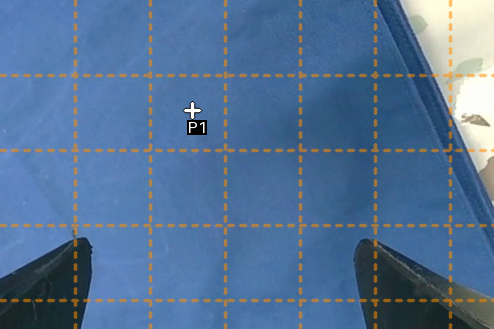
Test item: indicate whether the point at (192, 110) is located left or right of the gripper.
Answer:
Left
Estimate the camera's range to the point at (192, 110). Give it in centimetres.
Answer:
Roughly 21.6 centimetres
